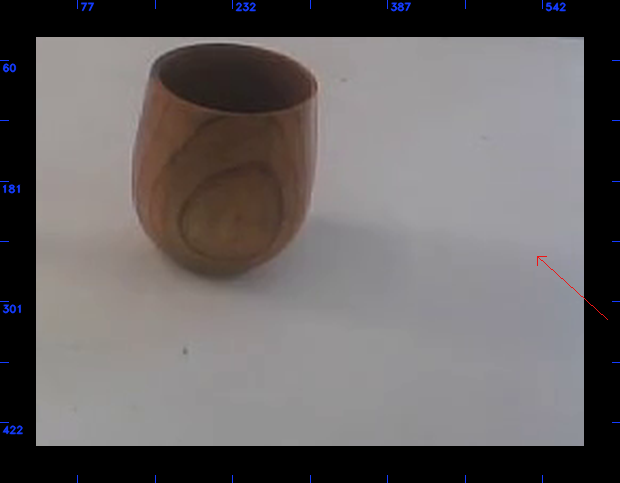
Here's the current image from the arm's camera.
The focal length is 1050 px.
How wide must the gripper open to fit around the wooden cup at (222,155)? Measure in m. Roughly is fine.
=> 0.07
